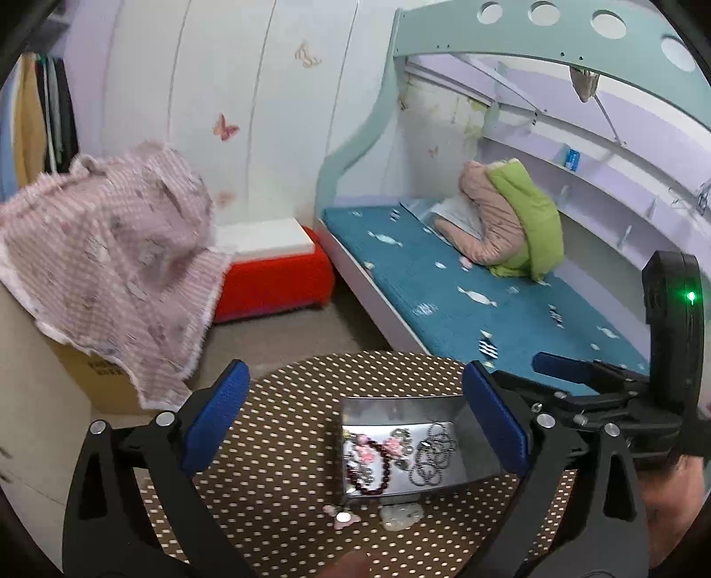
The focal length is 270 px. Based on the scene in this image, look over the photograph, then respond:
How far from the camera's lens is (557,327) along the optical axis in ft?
3.095

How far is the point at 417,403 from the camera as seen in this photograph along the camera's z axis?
24.4cm

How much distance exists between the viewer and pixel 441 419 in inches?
10.95

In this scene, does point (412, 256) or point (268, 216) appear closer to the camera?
point (412, 256)

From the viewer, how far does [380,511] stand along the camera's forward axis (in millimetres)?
193

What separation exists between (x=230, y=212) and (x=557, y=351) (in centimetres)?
159.3

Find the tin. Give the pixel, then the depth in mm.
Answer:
(391, 405), 240 mm

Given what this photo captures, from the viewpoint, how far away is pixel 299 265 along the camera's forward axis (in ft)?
3.920

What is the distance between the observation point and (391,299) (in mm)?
958

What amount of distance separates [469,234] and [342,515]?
131.9cm

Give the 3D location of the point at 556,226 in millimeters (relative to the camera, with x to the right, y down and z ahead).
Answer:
(1014, -303, 1085)

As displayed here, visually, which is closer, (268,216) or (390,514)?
(390,514)

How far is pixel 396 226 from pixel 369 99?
0.705 metres

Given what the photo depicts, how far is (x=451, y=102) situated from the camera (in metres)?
1.345

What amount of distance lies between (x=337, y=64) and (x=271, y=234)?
90.8 centimetres

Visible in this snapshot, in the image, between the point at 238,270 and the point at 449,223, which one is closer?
the point at 238,270

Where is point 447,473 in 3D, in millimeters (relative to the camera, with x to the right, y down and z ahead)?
(98, 201, 230)

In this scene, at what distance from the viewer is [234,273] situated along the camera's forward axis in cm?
105.4

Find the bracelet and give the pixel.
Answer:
(378, 471)
